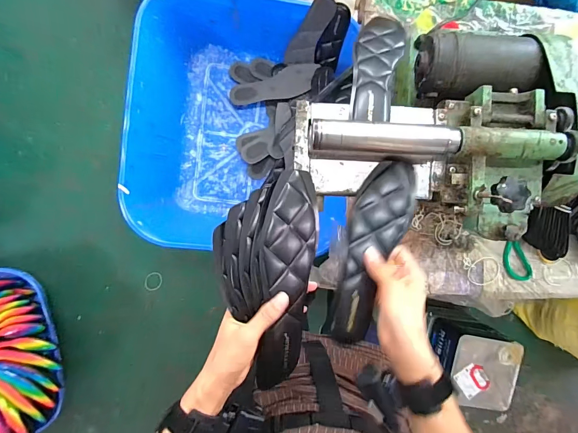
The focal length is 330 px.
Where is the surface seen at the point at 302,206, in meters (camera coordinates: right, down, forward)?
(0.017, -0.011, 0.369)

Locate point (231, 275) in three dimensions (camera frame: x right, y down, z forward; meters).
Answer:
(-0.058, 0.061, 0.345)

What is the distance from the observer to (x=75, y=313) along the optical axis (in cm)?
138.6

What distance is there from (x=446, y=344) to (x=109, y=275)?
4.217 feet

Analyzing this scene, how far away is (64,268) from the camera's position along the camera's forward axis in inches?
53.77

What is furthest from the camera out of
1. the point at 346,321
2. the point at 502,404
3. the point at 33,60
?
the point at 33,60

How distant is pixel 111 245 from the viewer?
52.24 inches

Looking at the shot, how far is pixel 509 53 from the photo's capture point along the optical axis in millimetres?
437

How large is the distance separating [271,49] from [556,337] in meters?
1.48

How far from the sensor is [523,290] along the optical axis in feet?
2.16

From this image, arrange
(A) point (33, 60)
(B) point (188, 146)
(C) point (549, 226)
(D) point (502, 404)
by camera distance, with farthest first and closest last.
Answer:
1. (A) point (33, 60)
2. (D) point (502, 404)
3. (B) point (188, 146)
4. (C) point (549, 226)

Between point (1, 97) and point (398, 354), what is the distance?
163.3cm

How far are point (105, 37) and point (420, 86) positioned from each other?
1.44 metres

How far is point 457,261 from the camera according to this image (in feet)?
2.12

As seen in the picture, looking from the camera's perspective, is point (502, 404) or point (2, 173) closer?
point (502, 404)

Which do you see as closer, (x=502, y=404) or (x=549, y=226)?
(x=549, y=226)

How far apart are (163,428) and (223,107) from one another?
777 millimetres

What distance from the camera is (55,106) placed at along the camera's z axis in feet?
4.25

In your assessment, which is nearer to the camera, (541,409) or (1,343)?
(1,343)

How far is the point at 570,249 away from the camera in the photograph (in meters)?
0.64

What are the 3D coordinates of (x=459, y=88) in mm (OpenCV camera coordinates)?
(252, -189, 460)

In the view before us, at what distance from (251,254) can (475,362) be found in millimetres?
1050

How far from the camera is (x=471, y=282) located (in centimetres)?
65.1
